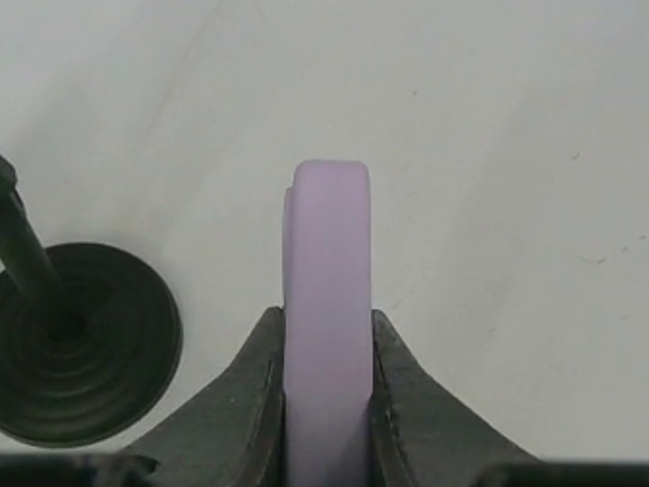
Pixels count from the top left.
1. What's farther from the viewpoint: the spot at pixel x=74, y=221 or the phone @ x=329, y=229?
The spot at pixel x=74, y=221.
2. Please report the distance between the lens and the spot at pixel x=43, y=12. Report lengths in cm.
52.9 centimeters.
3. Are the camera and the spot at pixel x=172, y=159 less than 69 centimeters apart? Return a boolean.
True
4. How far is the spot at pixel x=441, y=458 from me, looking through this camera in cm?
7.7 centimeters.
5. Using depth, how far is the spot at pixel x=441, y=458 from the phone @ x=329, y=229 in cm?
4.8 centimeters.
